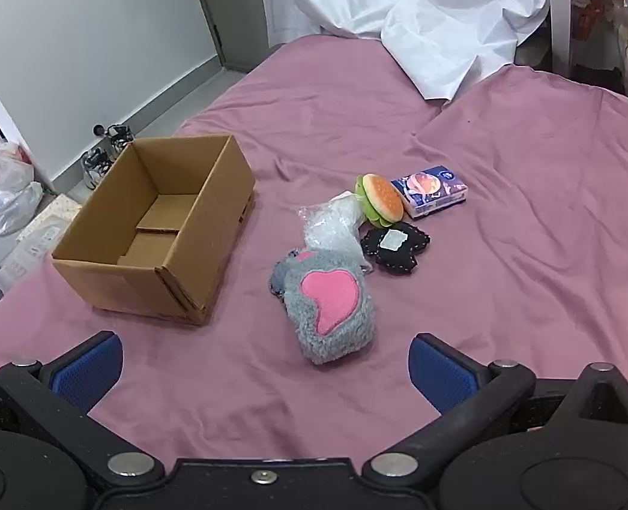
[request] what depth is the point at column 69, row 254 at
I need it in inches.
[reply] 17.1 inches.
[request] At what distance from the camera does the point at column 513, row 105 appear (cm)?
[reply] 56.7 centimetres.
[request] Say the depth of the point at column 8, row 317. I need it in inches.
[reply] 19.1 inches.
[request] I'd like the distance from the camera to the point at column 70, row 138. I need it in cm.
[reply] 139.8 centimetres.
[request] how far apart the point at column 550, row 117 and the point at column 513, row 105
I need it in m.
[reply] 0.058 metres.
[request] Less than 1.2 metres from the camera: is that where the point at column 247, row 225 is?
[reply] Yes.
